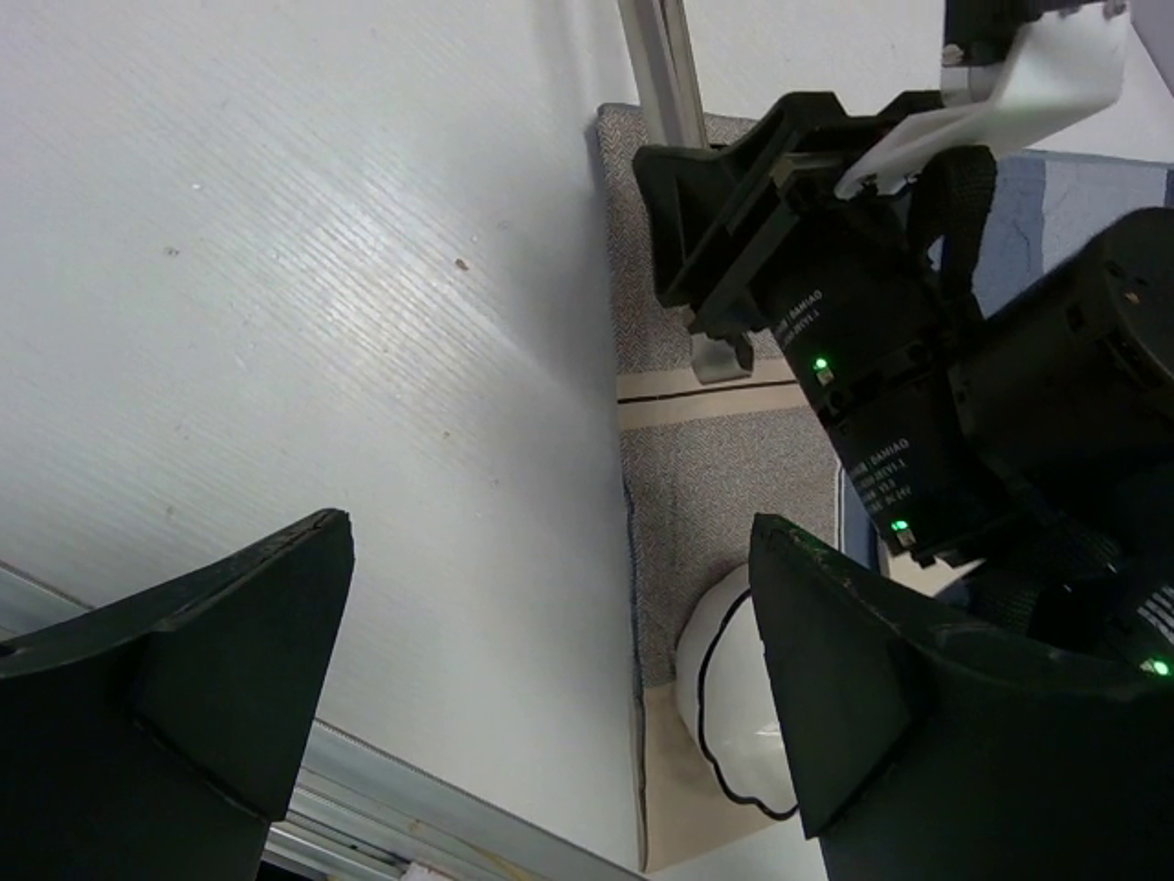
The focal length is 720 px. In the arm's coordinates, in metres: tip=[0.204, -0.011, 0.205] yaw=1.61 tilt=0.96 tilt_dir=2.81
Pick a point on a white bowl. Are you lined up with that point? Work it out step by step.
White bowl: at (734, 707)
Spot straight below the gripper: (365, 479)
Error right in the image ~ 0.201 m
Error up in the image ~ -0.133 m
Image right, in the arm's axes = (cos(yaw), sin(yaw)) = (cos(1.61), sin(1.61)) = (-0.039, 0.999)
Image up, in the arm's axes = (-sin(yaw), cos(yaw)) = (-0.999, -0.039)
Move = error right * image right + error up * image up = 0.201 * (-0.039, 0.999) + (-0.133) * (-0.999, -0.039) = (0.125, 0.206) m
Target = tip + move = (0.204, -0.011) + (0.125, 0.206) = (0.329, 0.195) m
Length of the move = sqrt(0.125**2 + 0.206**2) = 0.241 m
Lined up (within 0.02 m)? 0.241 >= 0.02, so no
